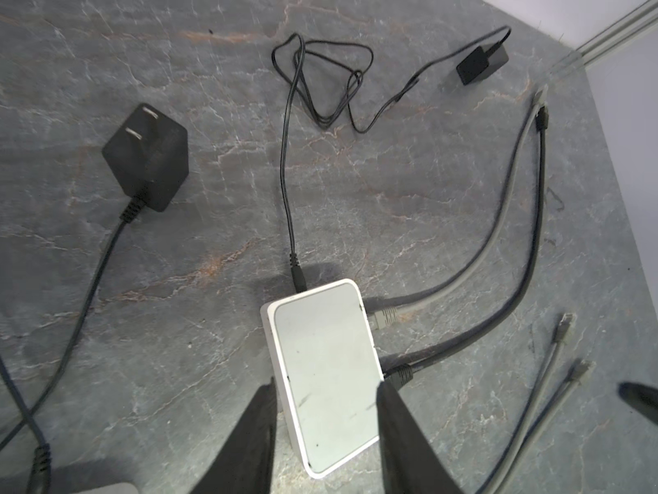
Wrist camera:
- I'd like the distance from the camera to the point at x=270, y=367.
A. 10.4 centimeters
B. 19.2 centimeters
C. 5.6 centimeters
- B
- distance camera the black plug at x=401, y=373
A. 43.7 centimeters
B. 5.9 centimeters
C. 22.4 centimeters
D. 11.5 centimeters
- C
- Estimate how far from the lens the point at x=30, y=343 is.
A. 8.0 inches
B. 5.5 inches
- B
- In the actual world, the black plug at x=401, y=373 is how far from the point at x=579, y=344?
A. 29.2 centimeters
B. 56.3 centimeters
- A
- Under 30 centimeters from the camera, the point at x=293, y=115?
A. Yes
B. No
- A
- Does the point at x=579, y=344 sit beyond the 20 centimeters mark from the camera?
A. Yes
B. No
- A
